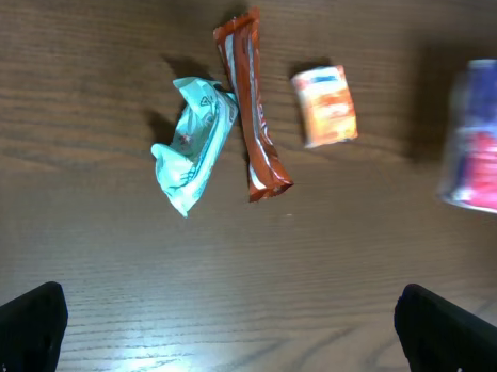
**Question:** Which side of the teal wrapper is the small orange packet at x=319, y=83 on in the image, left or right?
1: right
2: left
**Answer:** 1: right

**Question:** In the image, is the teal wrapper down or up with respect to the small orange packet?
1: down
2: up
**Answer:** 1: down

